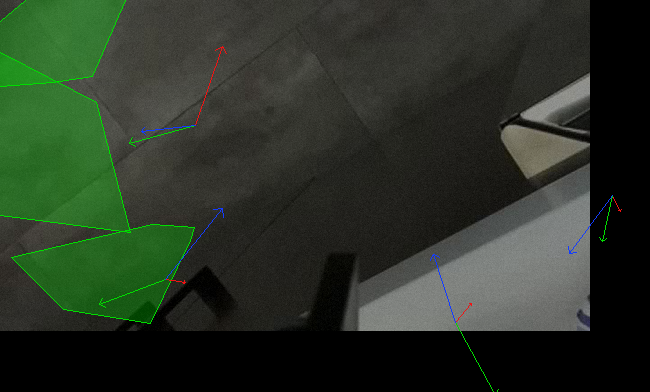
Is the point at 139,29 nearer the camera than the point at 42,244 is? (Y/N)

Y

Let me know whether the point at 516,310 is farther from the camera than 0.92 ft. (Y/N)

Y

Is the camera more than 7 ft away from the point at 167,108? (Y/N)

N

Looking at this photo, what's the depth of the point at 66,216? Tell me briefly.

5.8 ft from the camera.

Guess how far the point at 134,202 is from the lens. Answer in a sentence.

The depth is 5.5 ft.

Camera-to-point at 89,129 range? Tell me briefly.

Around 5.4 ft.

